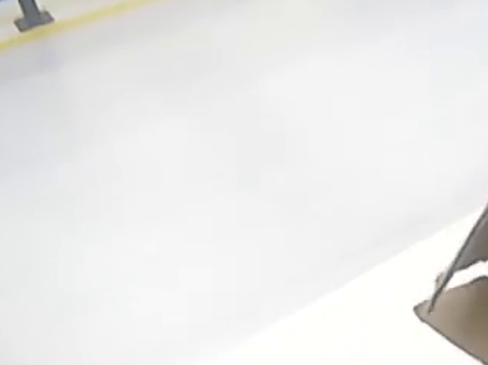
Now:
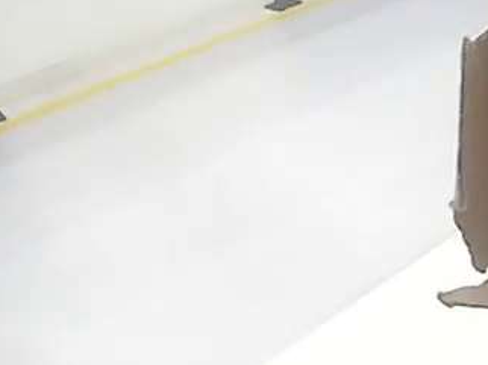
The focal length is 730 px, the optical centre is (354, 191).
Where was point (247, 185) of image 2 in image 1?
[291, 110]
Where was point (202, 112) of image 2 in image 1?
[249, 31]
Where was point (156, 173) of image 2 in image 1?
[201, 89]
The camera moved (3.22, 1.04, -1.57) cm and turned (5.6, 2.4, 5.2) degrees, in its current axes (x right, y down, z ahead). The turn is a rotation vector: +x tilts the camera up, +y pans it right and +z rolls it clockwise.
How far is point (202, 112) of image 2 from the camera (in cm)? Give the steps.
Match in image 1: (249, 31)
Lens distortion: small
With the camera's turn undone = (249, 31) rotated by (-5.6, -2.4, -5.2) degrees = (209, 115)
Disparity in x = 209 − 202 = 7 px, too small to triangulate
Depth ≈ 275.5 cm
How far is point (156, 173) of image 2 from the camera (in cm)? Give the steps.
Match in image 1: (201, 89)
Lens distortion: small
With the camera's turn undone = (201, 89) rotated by (-5.6, -2.4, -5.2) degrees = (165, 176)
Disparity in x = 165 − 156 = 9 px, too small to triangulate
Depth ≈ 241.6 cm
